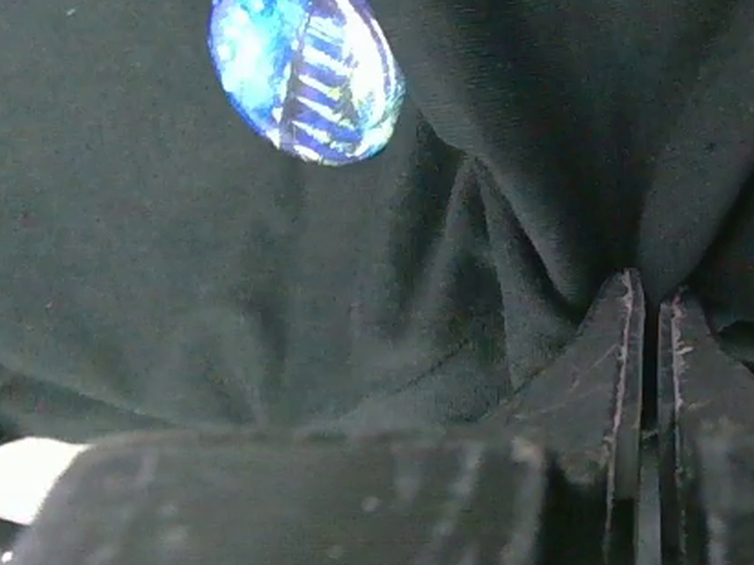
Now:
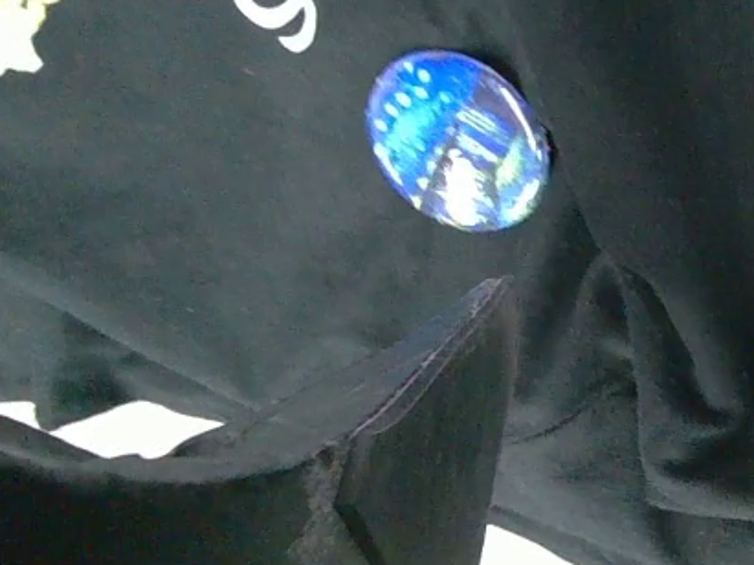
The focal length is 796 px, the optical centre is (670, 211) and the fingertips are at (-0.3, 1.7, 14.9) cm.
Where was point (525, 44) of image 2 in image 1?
out of view
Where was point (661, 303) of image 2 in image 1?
[507, 201]
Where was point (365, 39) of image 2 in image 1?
out of view
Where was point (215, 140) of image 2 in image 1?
[46, 102]
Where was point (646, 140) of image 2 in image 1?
[464, 18]
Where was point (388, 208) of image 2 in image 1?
[248, 154]
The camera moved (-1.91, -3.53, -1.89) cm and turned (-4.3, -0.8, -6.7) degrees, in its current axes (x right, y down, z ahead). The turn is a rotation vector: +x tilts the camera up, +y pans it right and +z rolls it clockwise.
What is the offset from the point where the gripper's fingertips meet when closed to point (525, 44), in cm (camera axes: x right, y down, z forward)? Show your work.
Same point in image 1: out of view, so can't triangulate
Depth: about 14.7 cm
Right of the camera = (x - centre x) * depth / focal length = (525 - 670) * 14.7 / 796 = -2.7 cm
Down from the camera = (y - centre y) * depth / focal length = (44 - 211) * 14.7 / 796 = -3.1 cm
Offset = (right, down, depth) - fingertips = (-2.7, -3.1, 14.7) - (-0.3, 1.7, 14.9) = (-2.4, -4.8, -0.2) cm
Would closing now pinch that exact spot? no
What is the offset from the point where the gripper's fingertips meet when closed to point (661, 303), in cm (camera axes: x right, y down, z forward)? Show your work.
Same point in image 1: (507, 201)
Lens distortion: small
With the camera's turn undone = (507, 201) rotated by (4.3, 0.8, 6.7) degrees = (524, 123)
Disparity in y = 123 - 303 = -180 px
Pixels from centre = 123 - 211 = -88 px
Depth = (focal length * move down - pixels from centre * move ahead) / disparity = (796 * (-3.53) - (-88) * (-1.89)) / (-180) = (-2809.88 - 166.32) / (-180) = -2976.2 / (-180) = 16.5 cm
Right of the camera = (x - centre x) * depth / focal length = (661 - 670) * 16.5 / 796 = -0.2 cm
Down from the camera = (y - centre y) * depth / focal length = (303 - 211) * 16.5 / 796 = 1.9 cm
Offset = (right, down, depth) - fingertips = (-0.2, 1.9, 16.5) - (-0.3, 1.7, 14.9) = (0.1, 0.2, 1.6) cm
Would closing now pinch that exact spot? maybe
